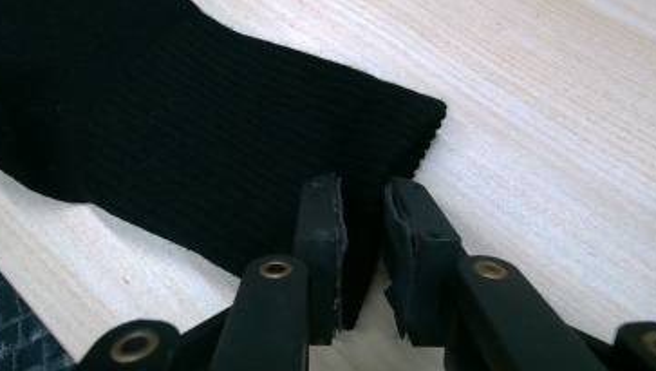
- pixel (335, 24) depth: 139 millimetres
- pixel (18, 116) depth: 121 millimetres
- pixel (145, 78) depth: 122 millimetres
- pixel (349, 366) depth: 106 millimetres
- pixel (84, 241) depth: 123 millimetres
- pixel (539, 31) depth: 131 millimetres
